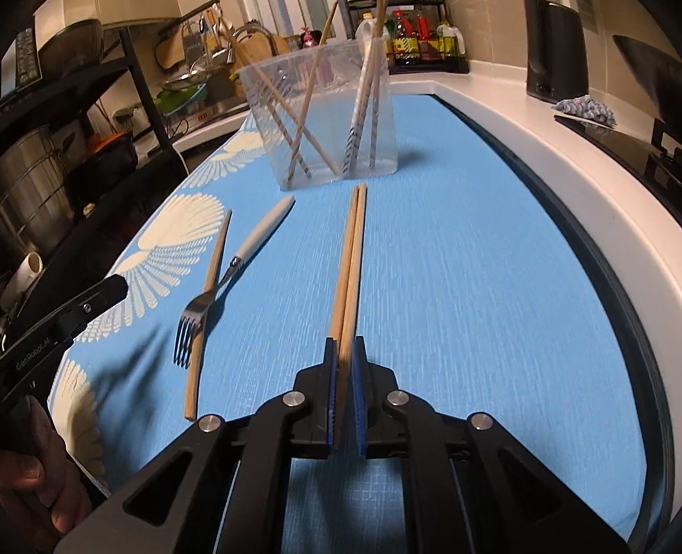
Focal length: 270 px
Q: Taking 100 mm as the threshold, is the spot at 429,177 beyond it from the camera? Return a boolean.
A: True
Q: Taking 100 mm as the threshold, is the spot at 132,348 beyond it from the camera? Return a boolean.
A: True
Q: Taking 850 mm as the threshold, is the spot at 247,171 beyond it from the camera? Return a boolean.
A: False
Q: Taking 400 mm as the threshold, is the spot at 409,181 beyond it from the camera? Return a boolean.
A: False
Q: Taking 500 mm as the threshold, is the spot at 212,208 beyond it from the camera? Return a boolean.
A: False
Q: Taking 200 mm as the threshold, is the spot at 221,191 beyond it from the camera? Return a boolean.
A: True
